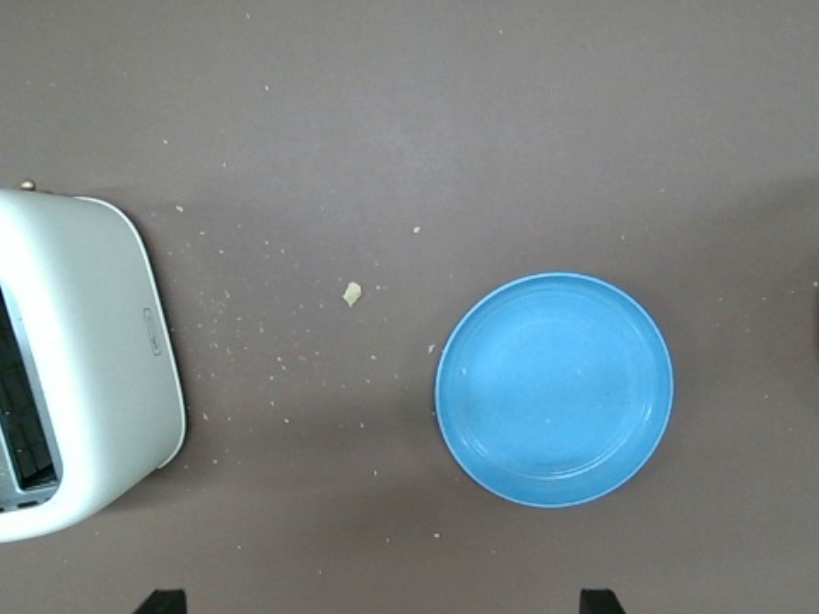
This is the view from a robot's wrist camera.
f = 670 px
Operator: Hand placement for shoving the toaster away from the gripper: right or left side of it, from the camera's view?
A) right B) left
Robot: A) right
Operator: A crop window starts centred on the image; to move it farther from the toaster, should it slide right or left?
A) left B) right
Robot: B) right
